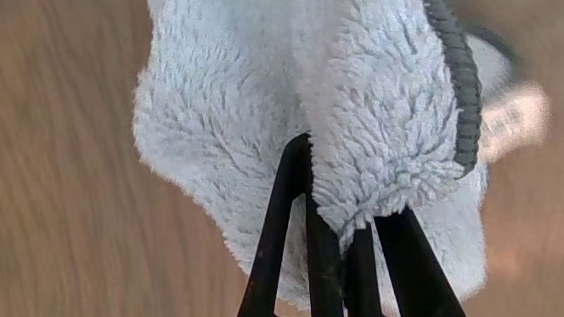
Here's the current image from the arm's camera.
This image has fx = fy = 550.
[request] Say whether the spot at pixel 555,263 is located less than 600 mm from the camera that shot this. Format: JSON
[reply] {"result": true}
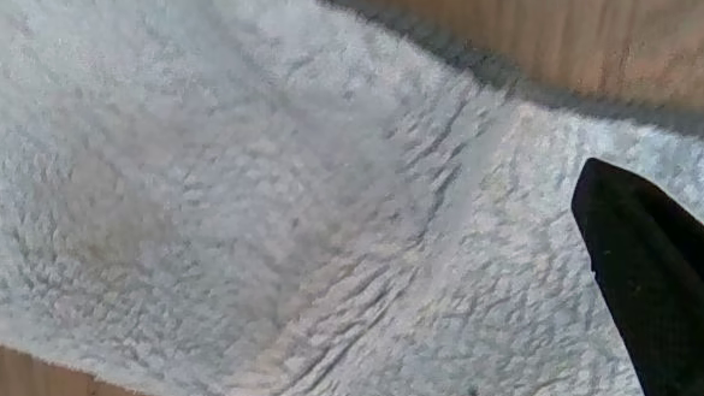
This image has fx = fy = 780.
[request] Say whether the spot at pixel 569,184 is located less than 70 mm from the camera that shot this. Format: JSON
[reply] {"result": false}
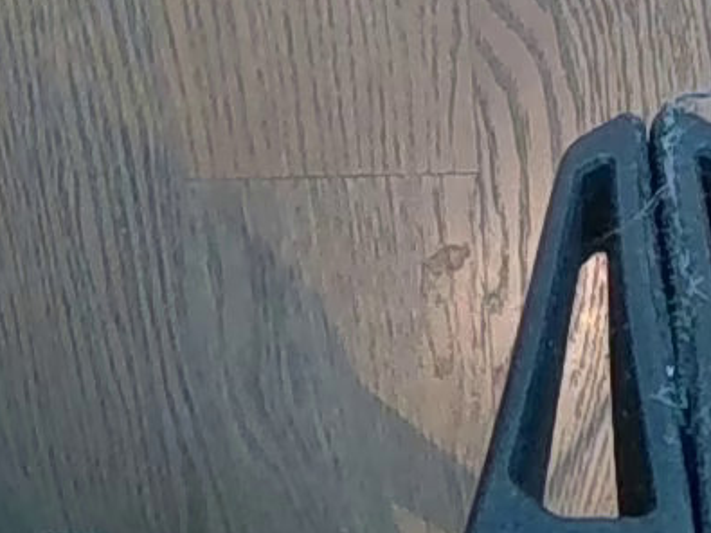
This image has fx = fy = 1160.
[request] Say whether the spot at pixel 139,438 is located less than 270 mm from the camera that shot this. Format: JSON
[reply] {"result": false}
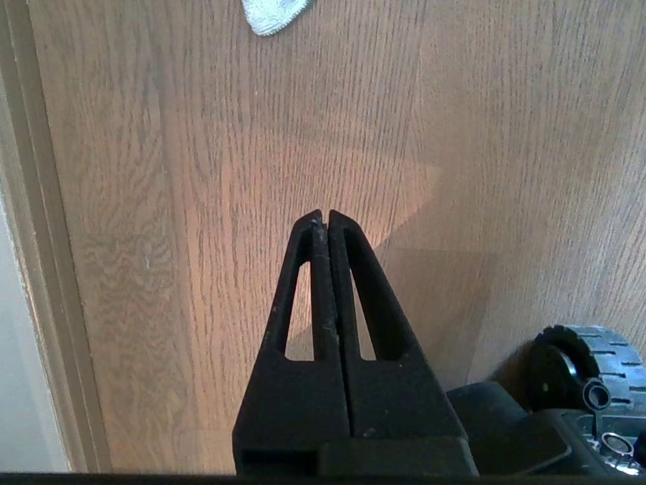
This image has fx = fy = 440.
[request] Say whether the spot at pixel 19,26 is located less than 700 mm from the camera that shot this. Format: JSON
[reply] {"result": true}
